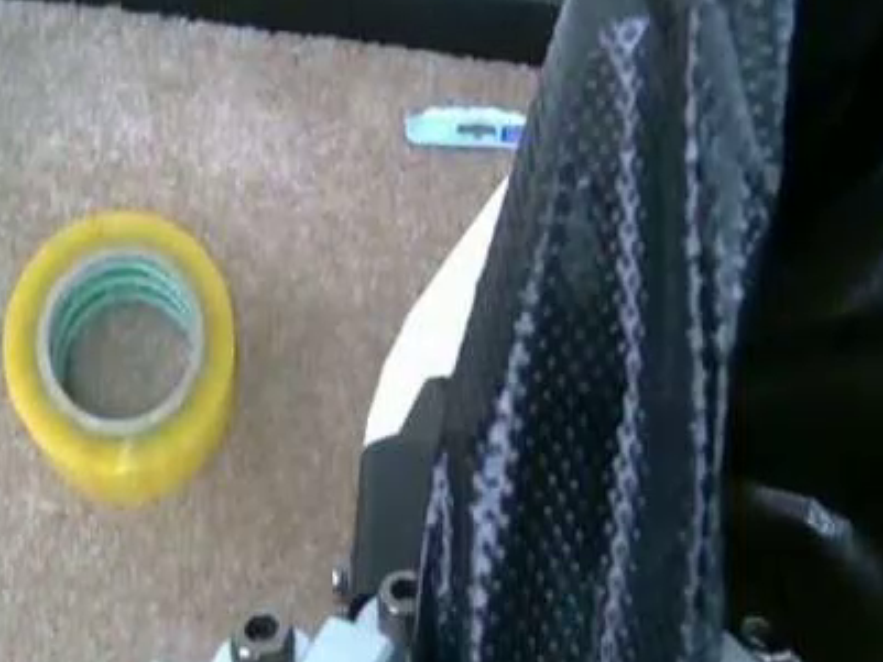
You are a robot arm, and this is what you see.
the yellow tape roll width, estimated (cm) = 12.0
